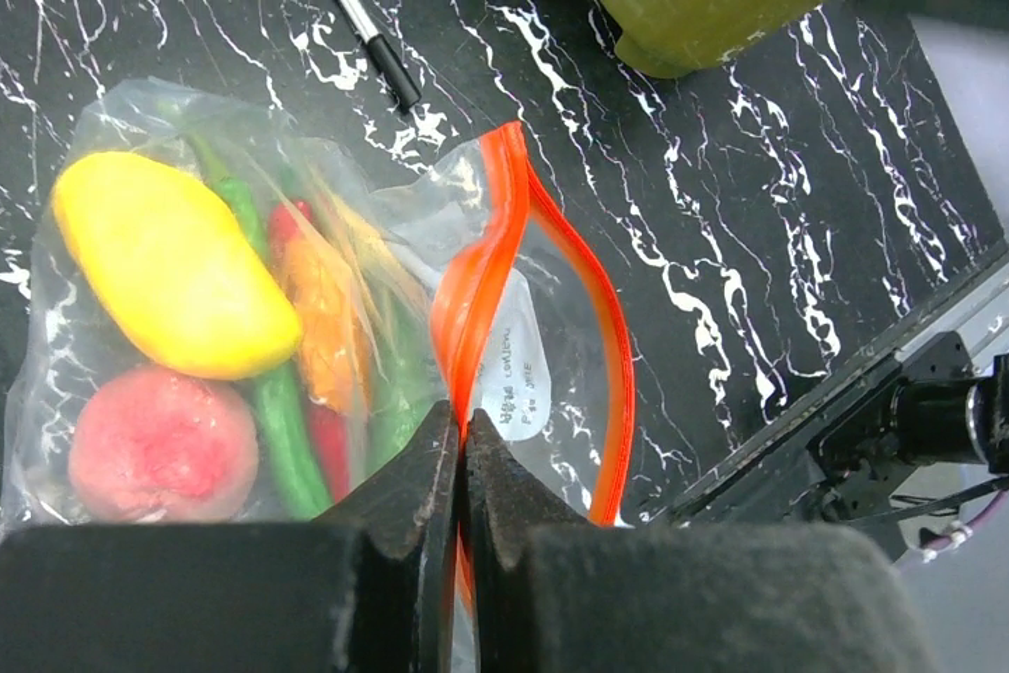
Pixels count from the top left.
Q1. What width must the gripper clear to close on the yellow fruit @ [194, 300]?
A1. Approx. 5.8 centimetres

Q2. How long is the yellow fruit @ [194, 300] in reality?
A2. Approx. 10.6 centimetres

